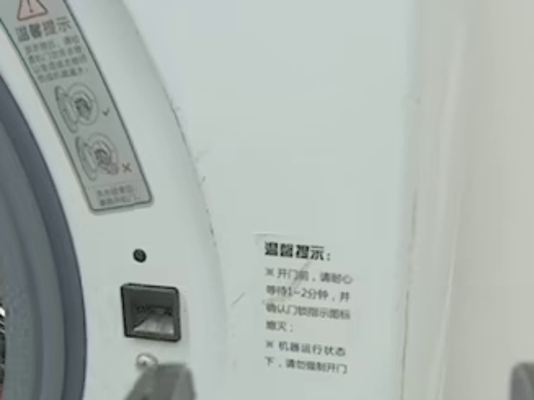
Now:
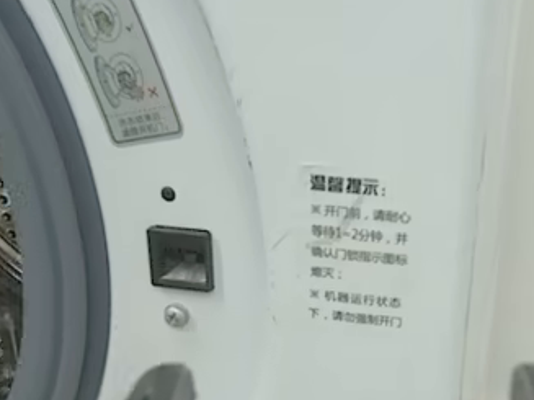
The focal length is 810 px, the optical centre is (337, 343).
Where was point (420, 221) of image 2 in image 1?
[361, 282]
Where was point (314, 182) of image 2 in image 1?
[268, 248]
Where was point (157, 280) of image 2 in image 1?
[129, 331]
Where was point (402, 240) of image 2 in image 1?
[345, 298]
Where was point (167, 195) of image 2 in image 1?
[138, 256]
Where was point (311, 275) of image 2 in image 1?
[266, 327]
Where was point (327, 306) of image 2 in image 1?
[281, 355]
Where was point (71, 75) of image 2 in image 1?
[52, 150]
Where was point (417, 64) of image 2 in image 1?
[354, 149]
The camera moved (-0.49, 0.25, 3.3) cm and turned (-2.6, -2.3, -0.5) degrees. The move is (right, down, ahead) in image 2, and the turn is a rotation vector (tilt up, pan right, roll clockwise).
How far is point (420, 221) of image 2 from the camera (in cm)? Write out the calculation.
Same point in image 1: (361, 282)
Lens distortion: small
Without the rotation = (361, 282) rotated by (2.6, 2.3, 0.5) degrees = (394, 245)
Shift in x = 394 − 420 = -26 px
Pixels from centre = 394 − 337 = 57 px
Depth = (focal length × move right − pixels from centre × move ahead) / shift = (810 × (-0.49) − 57 × 3.3) / (-26) = (-396.9 − 188.1) / (-26) = -585 / (-26) = 22.5 cm
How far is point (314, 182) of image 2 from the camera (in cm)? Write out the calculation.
Same point in image 1: (268, 248)
Lens distortion: small
Without the rotation = (268, 248) rotated by (2.6, 2.3, 0.5) degrees = (301, 210)
Shift in y = 210 − 182 = 28 px
Pixels from centre = 210 − 343 = -133 px
Depth = (focal length × move down − pixels from centre × move ahead) / shift = (810 × 0.25 − (-133) × 3.3) / 28 = (202.5 − (-438.9)) / 28 = 641.4 / 28 = 22.9 cm
